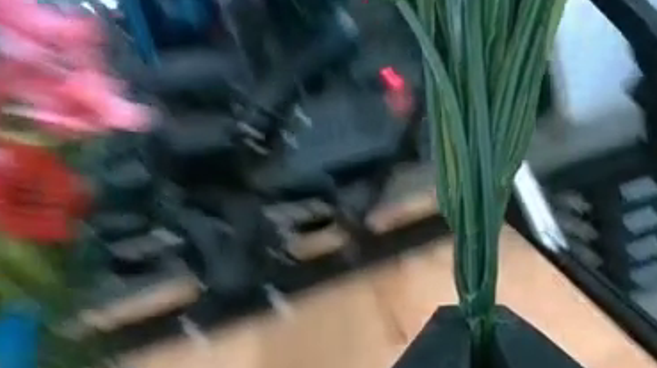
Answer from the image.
From the lens, pixel 303,347 is about 0.61 m away.
Between pixel 155,349 and pixel 292,210, the one that comes first in depth is pixel 292,210.
Of pixel 358,340 and pixel 625,168, the one nearer the lens is pixel 358,340.
The scene depth at pixel 369,255 is 0.73 m.
The camera sees pixel 371,230 at a depth of 0.77 m.
